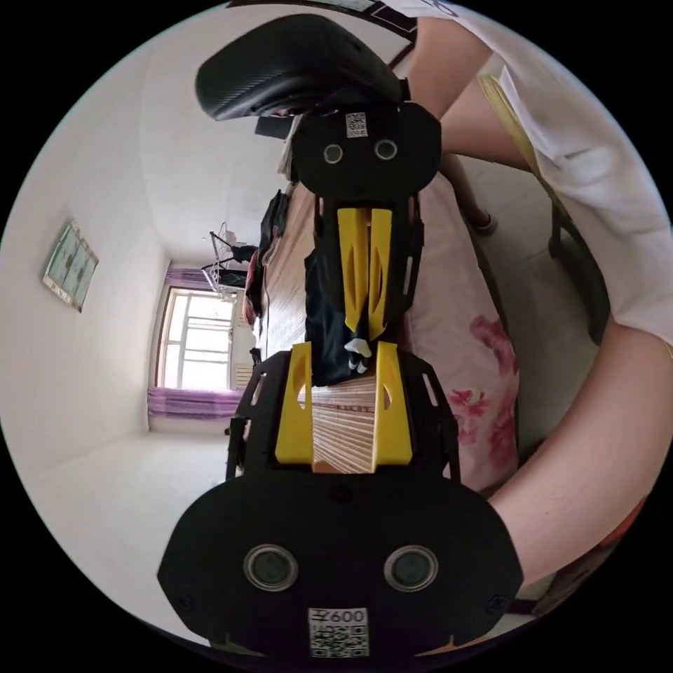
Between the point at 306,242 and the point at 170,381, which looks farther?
the point at 170,381

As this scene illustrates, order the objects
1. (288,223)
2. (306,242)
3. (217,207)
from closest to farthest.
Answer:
1. (306,242)
2. (288,223)
3. (217,207)

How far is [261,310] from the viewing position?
1584mm

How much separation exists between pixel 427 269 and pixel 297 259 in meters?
0.63

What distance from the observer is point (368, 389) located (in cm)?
34.5

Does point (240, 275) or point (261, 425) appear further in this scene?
point (240, 275)

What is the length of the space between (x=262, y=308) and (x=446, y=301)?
1.54 m

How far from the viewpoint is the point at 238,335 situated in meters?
4.48

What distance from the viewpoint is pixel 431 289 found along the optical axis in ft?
0.90

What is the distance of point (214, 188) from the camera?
88.20 inches

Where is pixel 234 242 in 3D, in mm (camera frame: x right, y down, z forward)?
(-1926, -1817, 3013)

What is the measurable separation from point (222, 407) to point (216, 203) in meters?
4.05

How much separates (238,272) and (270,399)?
3.92m

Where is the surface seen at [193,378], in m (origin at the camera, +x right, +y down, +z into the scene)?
(-3.402, 0.823, 3.758)

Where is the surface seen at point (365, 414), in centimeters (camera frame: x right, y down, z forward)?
(4.6, 13.1, 34.6)

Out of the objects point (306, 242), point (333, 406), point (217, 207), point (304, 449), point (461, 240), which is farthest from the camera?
point (217, 207)

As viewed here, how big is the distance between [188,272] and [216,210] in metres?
1.97

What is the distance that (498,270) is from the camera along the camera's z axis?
0.66m

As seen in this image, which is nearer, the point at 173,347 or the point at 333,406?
the point at 333,406

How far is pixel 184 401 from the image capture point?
3338mm

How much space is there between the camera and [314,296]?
53.2 centimetres

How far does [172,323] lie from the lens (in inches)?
147.98

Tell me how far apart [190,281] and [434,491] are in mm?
5569
